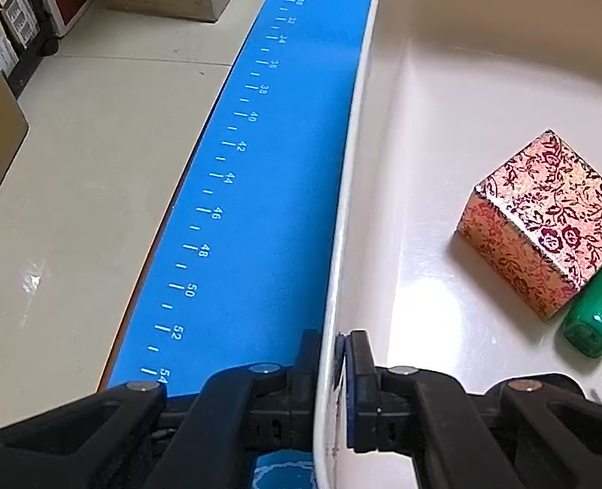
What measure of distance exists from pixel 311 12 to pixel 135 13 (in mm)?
832

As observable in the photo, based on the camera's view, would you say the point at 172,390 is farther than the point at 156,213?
No

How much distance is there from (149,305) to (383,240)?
10.6 centimetres

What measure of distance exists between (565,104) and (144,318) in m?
0.252

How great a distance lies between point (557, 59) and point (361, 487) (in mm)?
260

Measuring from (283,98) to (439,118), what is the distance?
0.274ft

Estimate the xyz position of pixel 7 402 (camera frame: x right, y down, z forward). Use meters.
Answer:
(-0.395, 0.216, 0.666)

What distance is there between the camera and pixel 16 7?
2.752 ft

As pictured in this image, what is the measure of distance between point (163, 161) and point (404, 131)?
0.628 meters

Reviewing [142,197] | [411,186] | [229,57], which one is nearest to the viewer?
[411,186]

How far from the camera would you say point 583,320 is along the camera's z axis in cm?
20.7

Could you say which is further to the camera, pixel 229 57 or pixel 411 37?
pixel 229 57

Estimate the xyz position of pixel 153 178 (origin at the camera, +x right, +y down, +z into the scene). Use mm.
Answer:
(-223, -98, 829)

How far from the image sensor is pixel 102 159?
2.787ft

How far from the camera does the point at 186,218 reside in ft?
0.850

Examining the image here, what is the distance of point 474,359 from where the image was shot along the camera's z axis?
8.76 inches

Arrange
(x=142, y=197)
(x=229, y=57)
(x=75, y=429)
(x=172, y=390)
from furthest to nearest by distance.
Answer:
(x=229, y=57), (x=142, y=197), (x=172, y=390), (x=75, y=429)

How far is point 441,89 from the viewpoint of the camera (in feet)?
0.970

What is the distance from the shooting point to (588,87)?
29.6 centimetres

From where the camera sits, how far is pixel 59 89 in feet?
3.044

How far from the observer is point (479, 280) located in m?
0.240

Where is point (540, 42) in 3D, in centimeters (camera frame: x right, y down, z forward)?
(14.0, -11.7, 29.3)

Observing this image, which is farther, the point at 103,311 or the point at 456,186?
the point at 103,311
